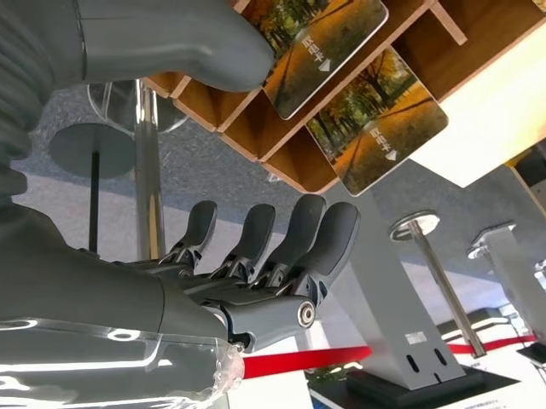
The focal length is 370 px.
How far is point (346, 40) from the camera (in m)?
0.133
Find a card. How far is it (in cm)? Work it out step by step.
Position in the image: (384, 117)
Edge pixels: (327, 159), (422, 83)
Size in pixels = √((422 − 327)² + (159 − 83)²) = 122 px
Actual size ≈ 5.2 cm
Distance from the camera = focal length × actual size / size in pixels = 370 × 5.2 / 122 = 15.8 cm
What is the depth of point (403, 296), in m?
1.148
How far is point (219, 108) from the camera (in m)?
0.177
